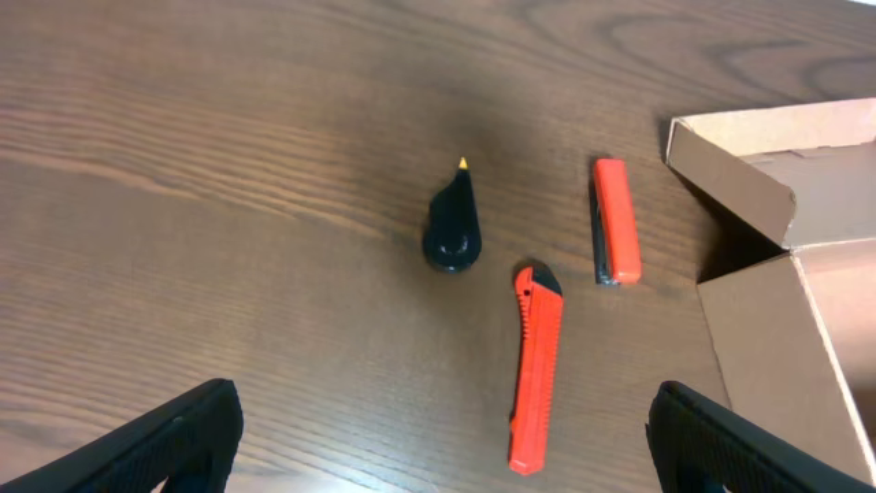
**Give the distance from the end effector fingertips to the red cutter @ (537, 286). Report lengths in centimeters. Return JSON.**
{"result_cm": 25.8}

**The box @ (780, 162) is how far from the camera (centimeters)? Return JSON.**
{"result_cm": 37.9}

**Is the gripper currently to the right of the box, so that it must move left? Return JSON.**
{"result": false}

